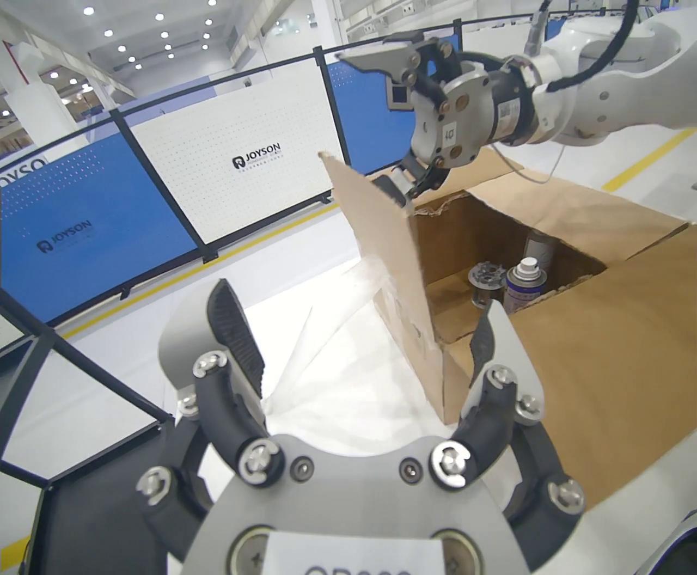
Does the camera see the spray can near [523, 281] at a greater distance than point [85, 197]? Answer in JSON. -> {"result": false}
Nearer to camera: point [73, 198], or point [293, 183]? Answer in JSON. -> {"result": "point [73, 198]"}
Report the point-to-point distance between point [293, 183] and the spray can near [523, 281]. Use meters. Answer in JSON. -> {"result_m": 2.32}
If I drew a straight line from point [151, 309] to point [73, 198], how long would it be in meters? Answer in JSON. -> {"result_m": 0.88}
